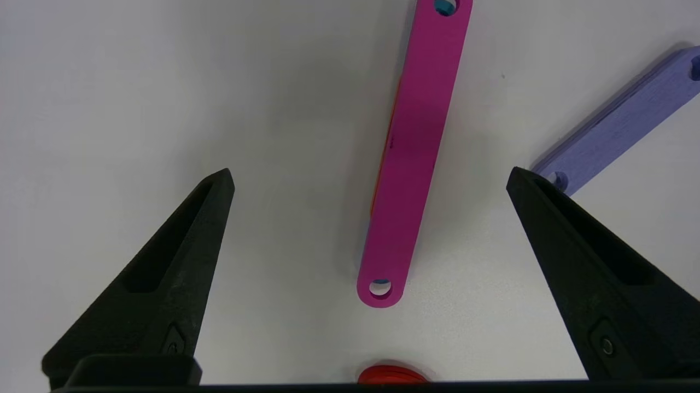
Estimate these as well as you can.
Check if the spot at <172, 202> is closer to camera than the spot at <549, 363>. Yes
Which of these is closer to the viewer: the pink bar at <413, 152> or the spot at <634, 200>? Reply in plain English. Of the pink bar at <413, 152> and the spot at <634, 200>, nearest the camera position is the pink bar at <413, 152>.
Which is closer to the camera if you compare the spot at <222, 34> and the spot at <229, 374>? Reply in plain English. Depth-wise, of the spot at <222, 34> and the spot at <229, 374>, the nearer is the spot at <222, 34>.
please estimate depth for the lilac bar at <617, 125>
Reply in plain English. The camera sees the lilac bar at <617, 125> at a depth of 145 millimeters.
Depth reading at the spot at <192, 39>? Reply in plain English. The picture puts the spot at <192, 39> at a depth of 137 millimeters.
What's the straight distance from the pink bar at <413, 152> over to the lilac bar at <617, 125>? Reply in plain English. The Euclidean distance from the pink bar at <413, 152> to the lilac bar at <617, 125> measures 88 millimeters.
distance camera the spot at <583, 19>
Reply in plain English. From the viewpoint of this photo, the spot at <583, 19> is 145 millimeters away.
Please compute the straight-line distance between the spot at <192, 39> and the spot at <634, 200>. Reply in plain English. distance from the spot at <192, 39> to the spot at <634, 200> is roughly 204 millimeters
